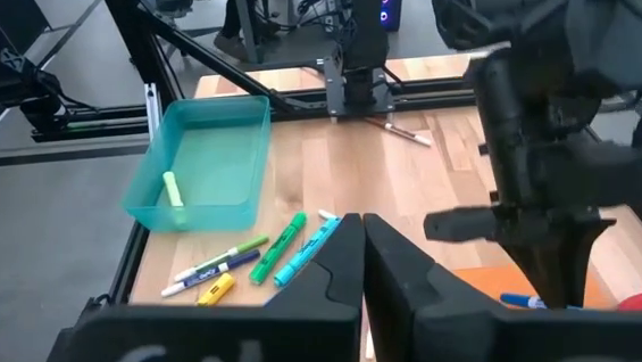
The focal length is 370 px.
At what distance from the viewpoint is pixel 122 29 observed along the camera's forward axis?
0.58 m

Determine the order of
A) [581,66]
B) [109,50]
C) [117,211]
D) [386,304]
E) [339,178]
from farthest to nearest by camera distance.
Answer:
[109,50], [117,211], [339,178], [581,66], [386,304]

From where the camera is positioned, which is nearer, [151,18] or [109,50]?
[151,18]

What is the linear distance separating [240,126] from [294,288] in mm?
685

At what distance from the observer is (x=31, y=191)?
187.2 cm

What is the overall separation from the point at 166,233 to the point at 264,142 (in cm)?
21.0

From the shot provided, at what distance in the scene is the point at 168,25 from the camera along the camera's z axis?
0.59 meters

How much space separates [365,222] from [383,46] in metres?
0.56

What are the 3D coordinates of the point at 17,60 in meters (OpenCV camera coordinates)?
(-0.545, -0.215, 0.667)

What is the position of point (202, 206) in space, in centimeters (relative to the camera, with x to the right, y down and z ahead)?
(-16.3, 3.5, 51.5)

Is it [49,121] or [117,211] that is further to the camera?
[117,211]

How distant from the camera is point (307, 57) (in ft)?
7.26

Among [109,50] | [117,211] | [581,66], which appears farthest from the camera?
[109,50]

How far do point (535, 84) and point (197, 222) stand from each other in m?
0.46

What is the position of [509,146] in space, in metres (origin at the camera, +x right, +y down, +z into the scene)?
(0.141, -0.026, 0.273)

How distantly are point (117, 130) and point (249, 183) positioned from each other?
0.33 metres

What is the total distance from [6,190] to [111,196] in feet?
1.95

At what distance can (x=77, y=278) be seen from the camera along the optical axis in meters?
1.50

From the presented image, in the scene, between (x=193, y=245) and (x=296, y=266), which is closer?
(x=296, y=266)

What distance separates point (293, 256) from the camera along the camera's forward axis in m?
0.50

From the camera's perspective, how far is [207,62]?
643 mm

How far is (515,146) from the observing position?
0.27 m

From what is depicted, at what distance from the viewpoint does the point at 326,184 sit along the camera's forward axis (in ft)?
1.98
